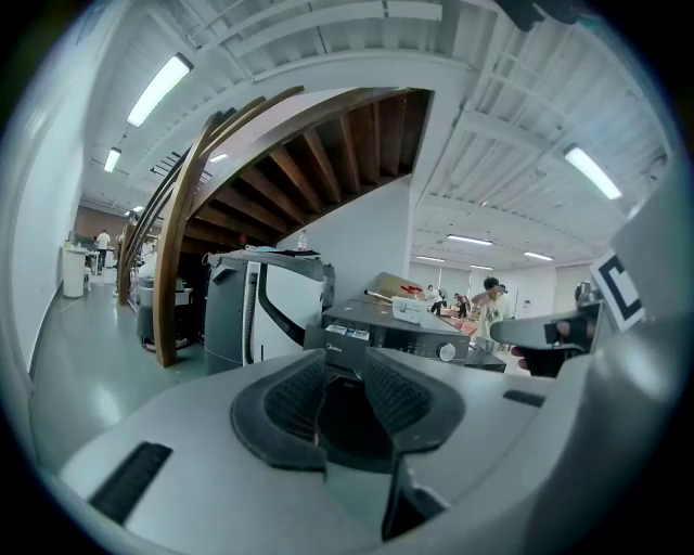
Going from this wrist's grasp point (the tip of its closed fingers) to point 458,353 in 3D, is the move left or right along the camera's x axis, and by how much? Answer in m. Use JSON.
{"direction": "right", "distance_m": 0.412}

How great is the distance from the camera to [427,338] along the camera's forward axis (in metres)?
0.530

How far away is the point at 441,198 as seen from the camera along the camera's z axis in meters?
2.449

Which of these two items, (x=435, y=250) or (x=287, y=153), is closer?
(x=287, y=153)

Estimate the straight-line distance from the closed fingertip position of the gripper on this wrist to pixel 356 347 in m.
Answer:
0.364

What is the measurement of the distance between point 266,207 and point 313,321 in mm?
1305

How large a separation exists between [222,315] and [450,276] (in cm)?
587.0

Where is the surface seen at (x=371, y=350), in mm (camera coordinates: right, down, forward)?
(18, 53, 107)

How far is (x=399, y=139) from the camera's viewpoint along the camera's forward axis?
1258 mm

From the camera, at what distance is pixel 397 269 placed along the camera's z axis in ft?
6.580

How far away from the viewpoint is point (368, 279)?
2022 mm

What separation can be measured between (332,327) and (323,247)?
1.548m

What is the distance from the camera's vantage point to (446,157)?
52.16 inches

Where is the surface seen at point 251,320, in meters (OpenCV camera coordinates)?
(-0.479, 0.234, 0.748)

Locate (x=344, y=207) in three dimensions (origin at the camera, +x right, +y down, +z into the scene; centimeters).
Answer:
(-1.2, -86.0, 200.4)

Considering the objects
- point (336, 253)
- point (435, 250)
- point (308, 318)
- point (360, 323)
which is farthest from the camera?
point (435, 250)

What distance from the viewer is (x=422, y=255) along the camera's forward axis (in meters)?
4.717

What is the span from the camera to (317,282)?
911mm

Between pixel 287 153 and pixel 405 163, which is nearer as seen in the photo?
pixel 287 153

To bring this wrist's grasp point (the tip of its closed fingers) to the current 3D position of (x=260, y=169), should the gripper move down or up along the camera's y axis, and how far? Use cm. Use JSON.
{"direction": "up", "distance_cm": 89.9}

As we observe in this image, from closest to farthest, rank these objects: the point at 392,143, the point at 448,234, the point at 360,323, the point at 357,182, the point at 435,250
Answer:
1. the point at 360,323
2. the point at 392,143
3. the point at 357,182
4. the point at 448,234
5. the point at 435,250

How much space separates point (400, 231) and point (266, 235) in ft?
5.623

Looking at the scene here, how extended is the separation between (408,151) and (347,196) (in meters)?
0.921

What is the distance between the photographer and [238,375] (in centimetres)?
7.1

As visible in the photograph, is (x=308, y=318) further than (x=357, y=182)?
No

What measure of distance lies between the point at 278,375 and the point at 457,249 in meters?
5.345

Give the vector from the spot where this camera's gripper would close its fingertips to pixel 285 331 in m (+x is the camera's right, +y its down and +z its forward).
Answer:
(-0.310, 0.235, 0.669)
